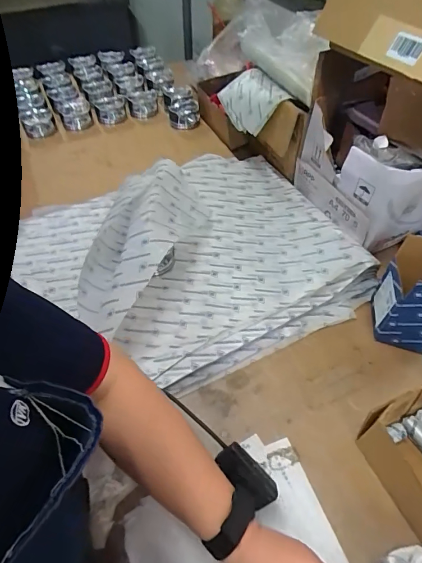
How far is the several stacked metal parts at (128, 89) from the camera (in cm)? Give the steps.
Edge pixels: (109, 51), (153, 117)
Real size: about 23.2 cm
Apparent size = sqrt((153 - 109)^2 + (117 - 51)^2) = 79 px
Focal length: about 380 px
Depth = focal length * real size / apparent size = 380 * 23.2 / 79 = 111.6 cm
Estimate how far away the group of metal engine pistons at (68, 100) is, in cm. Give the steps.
Edge pixels: (44, 63), (84, 130)
Real size: about 22.0 cm
Apparent size = sqrt((84 - 44)^2 + (130 - 63)^2) = 78 px
Depth = focal length * real size / apparent size = 380 * 22.0 / 78 = 107.2 cm
